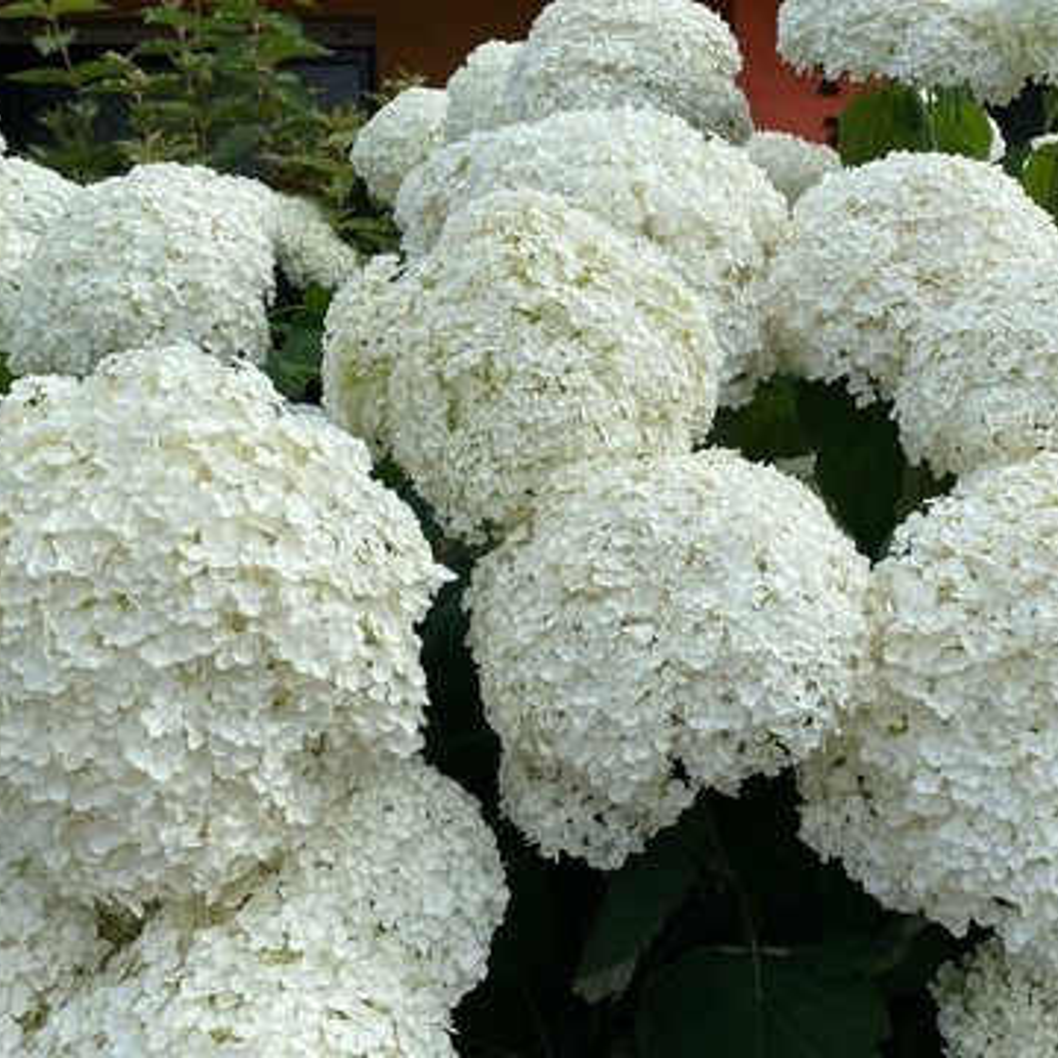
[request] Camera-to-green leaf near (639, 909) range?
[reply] Around 1126 mm.
